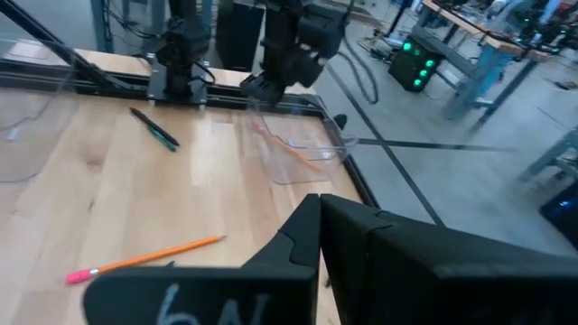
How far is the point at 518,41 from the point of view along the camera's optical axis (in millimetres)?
2940

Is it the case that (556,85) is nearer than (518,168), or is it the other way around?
(518,168)

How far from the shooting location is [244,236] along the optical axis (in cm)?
47.2

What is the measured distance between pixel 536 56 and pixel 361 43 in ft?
7.303

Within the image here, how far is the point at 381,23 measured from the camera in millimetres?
4774

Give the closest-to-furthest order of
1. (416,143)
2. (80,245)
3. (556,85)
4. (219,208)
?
1. (80,245)
2. (219,208)
3. (416,143)
4. (556,85)

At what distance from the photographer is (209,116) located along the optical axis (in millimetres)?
676

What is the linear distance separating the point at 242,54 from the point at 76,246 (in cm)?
232.1

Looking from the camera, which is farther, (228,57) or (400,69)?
(400,69)

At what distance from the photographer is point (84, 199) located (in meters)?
0.439

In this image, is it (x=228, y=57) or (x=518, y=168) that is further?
(x=518, y=168)

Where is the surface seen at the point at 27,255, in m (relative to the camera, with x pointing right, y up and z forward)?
(-0.329, -0.117, 0.364)

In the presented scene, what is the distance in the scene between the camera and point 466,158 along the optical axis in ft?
9.492

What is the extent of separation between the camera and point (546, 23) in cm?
284.6

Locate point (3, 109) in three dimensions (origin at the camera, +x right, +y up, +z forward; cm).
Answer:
(-51.5, 9.4, 52.1)

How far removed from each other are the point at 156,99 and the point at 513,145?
12.908ft

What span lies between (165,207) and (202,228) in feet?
0.235

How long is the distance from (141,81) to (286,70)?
1.188 ft

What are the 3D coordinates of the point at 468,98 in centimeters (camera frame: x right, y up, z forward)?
(213.6, 75.4, 344.8)

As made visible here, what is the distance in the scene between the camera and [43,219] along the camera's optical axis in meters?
0.400

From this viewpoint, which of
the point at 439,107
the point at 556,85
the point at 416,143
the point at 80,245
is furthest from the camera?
the point at 556,85

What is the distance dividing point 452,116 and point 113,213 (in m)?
3.894

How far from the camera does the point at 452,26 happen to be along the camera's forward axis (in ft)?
12.562
